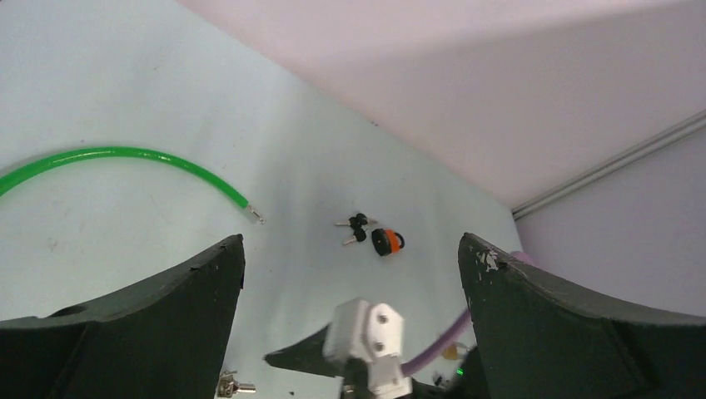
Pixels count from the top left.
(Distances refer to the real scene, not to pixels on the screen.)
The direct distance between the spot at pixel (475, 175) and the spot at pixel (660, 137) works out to 42 cm.
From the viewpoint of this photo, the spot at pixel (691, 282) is 71 cm away.
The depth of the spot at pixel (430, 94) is 76 cm.
